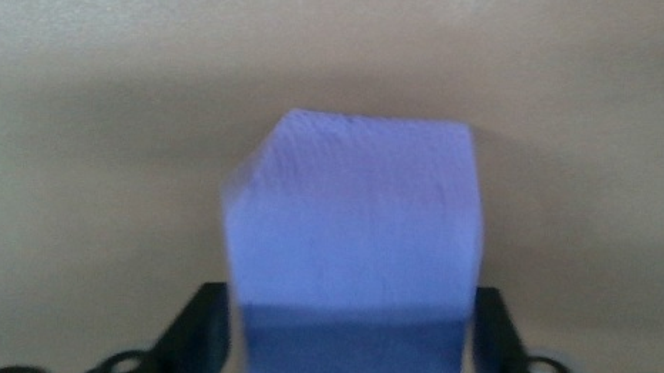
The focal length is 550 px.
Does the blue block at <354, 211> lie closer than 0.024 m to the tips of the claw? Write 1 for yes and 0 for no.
0
